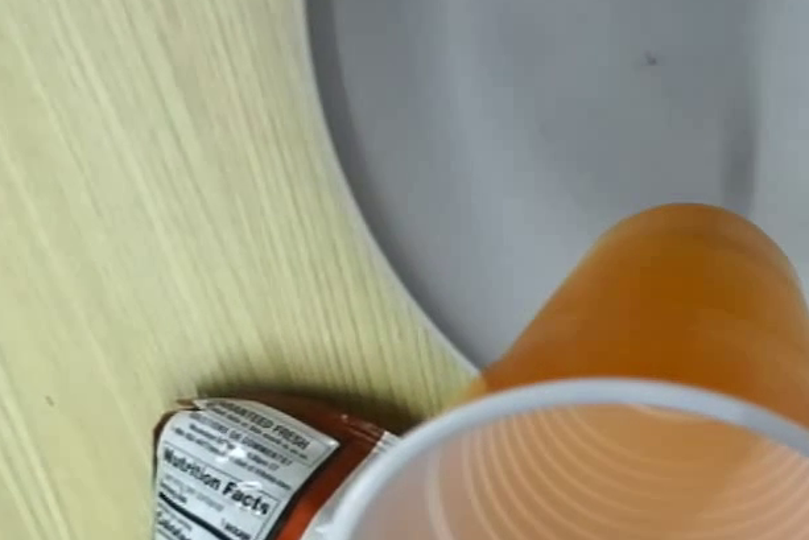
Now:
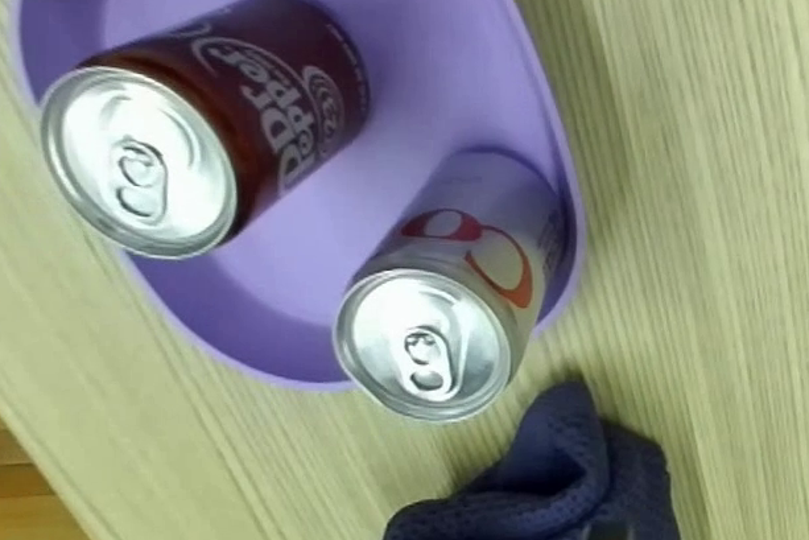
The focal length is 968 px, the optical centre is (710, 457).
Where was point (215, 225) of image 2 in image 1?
out of view
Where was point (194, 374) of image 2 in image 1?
out of view
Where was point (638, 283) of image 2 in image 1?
out of view
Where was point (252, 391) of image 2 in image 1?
out of view
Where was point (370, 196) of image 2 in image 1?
out of view
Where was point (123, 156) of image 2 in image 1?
out of view
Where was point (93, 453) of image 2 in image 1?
out of view
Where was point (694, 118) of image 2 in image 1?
out of view
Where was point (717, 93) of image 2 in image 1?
out of view
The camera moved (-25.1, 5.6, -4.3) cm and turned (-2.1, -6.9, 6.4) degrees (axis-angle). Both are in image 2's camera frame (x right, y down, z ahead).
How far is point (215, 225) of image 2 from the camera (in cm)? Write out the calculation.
In image 1: out of view, so can't triangulate
Estimated depth ≈ 27.8 cm
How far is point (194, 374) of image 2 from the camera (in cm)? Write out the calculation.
In image 1: out of view, so can't triangulate
Estimated depth ≈ 43.9 cm
